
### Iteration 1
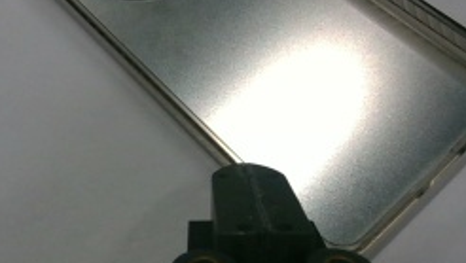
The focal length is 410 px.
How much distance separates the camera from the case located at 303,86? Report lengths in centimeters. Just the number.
13.4
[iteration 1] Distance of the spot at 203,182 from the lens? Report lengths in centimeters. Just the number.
11.8

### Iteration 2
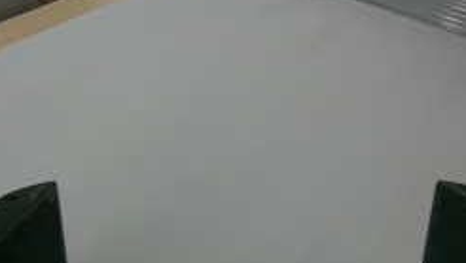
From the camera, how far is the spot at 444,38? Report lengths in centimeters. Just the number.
37.0
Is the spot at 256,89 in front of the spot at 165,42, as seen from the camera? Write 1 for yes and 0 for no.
1
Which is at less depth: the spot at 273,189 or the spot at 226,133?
spot at 273,189
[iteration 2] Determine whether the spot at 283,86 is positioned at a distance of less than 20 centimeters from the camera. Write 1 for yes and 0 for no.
0
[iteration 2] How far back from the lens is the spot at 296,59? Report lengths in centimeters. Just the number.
34.5
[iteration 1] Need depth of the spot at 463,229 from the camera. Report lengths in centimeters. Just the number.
11.0
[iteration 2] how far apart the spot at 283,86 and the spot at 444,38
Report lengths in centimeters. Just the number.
15.9
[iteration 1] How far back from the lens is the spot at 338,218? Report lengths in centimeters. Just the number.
11.1
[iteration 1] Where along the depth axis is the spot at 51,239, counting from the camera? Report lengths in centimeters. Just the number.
11.0
